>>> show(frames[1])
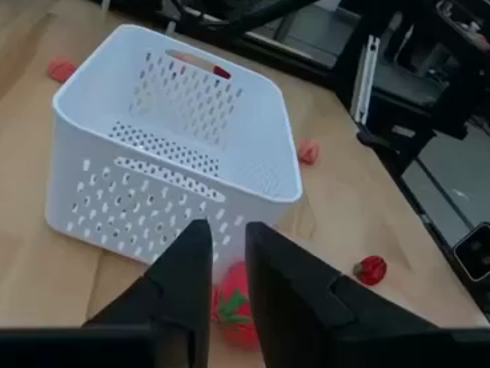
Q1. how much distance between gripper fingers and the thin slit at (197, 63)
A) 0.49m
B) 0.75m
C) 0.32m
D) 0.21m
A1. C

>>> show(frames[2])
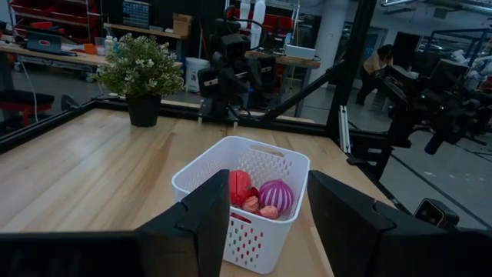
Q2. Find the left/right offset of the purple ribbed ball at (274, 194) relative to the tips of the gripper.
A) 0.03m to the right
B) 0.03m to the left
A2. A

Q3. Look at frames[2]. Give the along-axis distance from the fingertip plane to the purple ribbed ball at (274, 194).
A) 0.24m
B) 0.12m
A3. A

